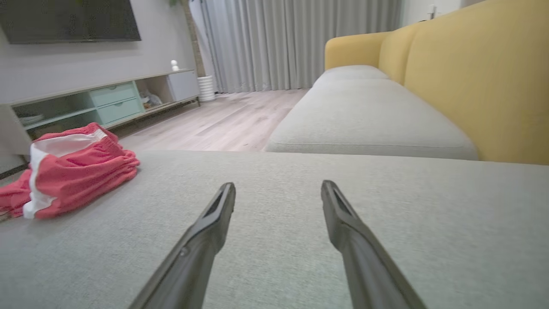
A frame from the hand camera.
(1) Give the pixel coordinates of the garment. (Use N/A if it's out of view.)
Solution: column 73, row 168
